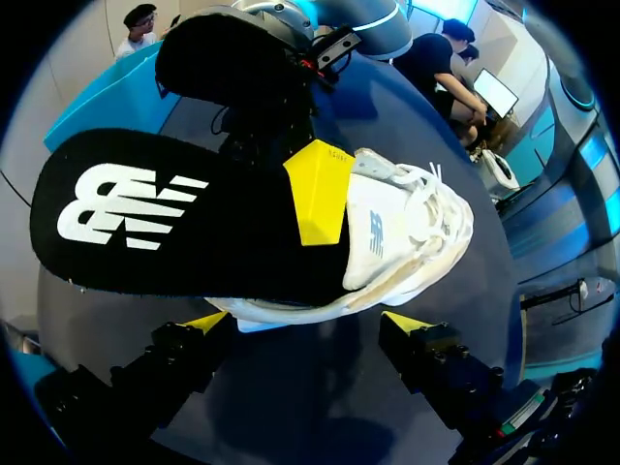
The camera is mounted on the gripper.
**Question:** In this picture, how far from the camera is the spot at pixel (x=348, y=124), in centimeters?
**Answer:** around 30.1 cm

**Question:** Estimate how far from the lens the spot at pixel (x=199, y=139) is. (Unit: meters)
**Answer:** around 0.253 m

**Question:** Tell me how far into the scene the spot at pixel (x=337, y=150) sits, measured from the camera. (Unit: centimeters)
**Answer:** around 7.7 cm

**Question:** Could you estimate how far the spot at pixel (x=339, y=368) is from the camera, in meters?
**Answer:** around 0.165 m

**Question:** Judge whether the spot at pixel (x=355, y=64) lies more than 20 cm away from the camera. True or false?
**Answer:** true

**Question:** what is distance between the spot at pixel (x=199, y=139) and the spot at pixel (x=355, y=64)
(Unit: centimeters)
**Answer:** around 54.1 cm

